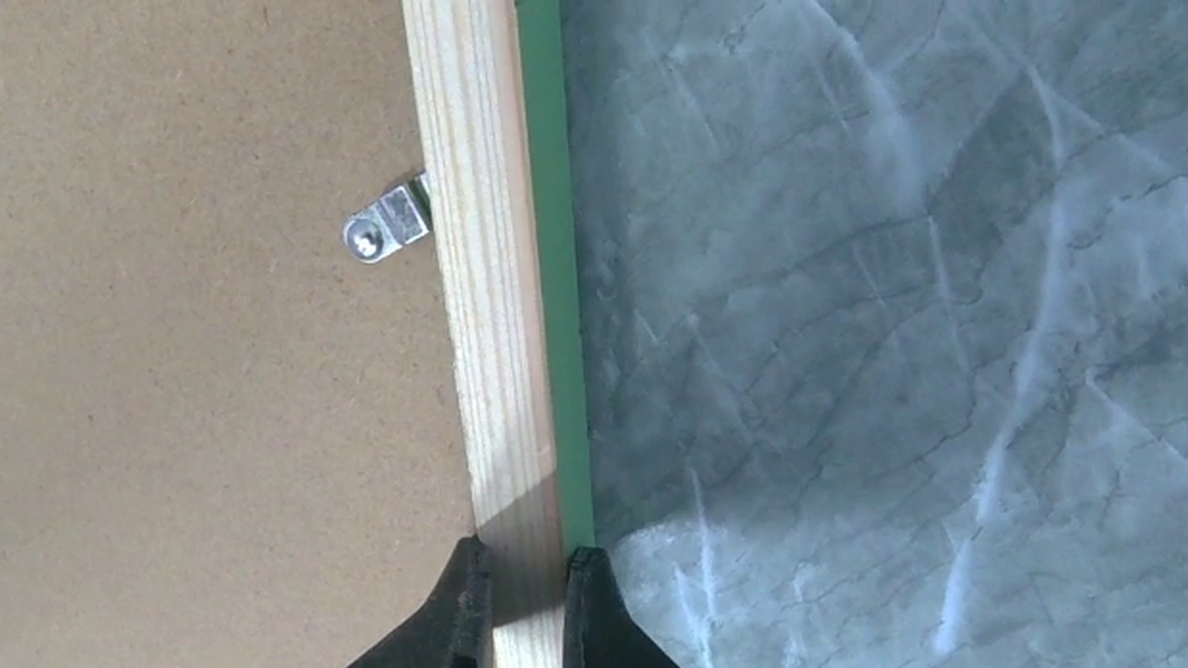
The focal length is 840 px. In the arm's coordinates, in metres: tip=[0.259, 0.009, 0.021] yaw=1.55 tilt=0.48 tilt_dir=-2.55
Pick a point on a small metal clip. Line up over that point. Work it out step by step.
Small metal clip: at (390, 225)
Going straight down, the gripper lands at: (559, 528)
Error right in the image ≈ -0.027 m
Error up in the image ≈ 0.056 m
Image right, in the arm's axes = (cos(yaw), sin(yaw)) = (cos(1.55), sin(1.55)) = (0.021, 1.000)
Image up, in the arm's axes = (-sin(yaw), cos(yaw)) = (-1.000, 0.021)
Move = error right × image right + error up × image up = -0.027 × (0.021, 1.000) + 0.056 × (-1.000, 0.021) = (-0.057, -0.026) m
Target = tip + move = (0.259, 0.009) + (-0.057, -0.026) = (0.202, -0.017) m
Distance to move = √((-0.057)² + (-0.026)²) = 0.063 m
Lined up to begin with (within 0.02 m)? 0.063 ≥ 0.02, so no
